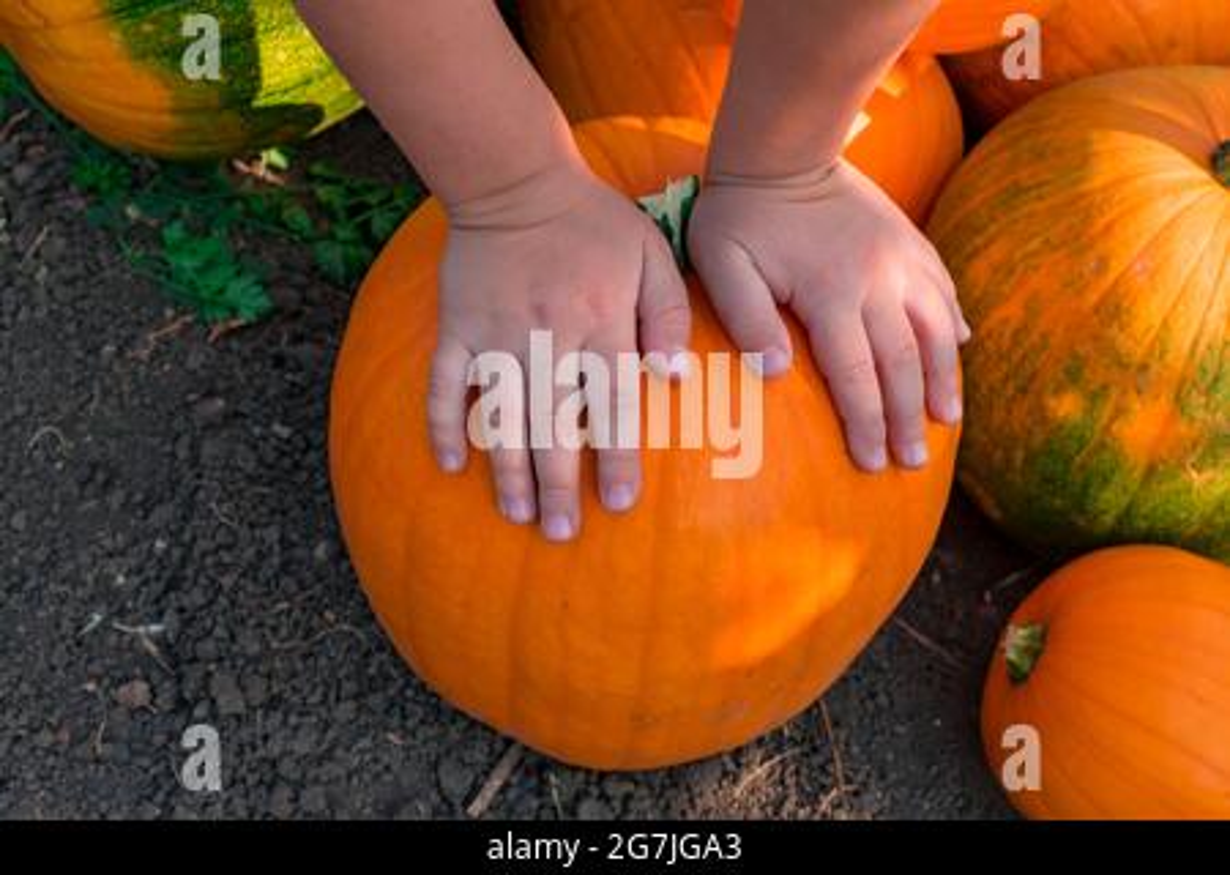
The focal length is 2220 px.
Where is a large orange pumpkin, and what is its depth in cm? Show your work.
Location: (638, 578)
Edges: (332, 419), (867, 638)
Size in pixels = √((867 − 332)² + (638 − 419)²) = 578 px
True size ≈ 20.5 cm
Distance = focal length × true size ÷ size in pixels = 2220 × 20.5 ÷ 578 = 78.7 cm
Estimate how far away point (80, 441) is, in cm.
93.8
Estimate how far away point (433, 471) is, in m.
0.774
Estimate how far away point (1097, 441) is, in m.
0.876
